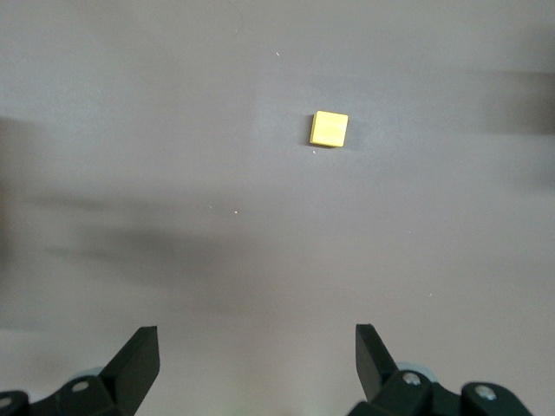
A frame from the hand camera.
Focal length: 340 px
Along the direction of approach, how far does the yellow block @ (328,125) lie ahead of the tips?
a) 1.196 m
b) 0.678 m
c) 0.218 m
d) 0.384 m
d
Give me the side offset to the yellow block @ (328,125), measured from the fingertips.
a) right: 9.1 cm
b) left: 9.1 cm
a
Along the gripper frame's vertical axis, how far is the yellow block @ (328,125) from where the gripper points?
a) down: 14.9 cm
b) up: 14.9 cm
b
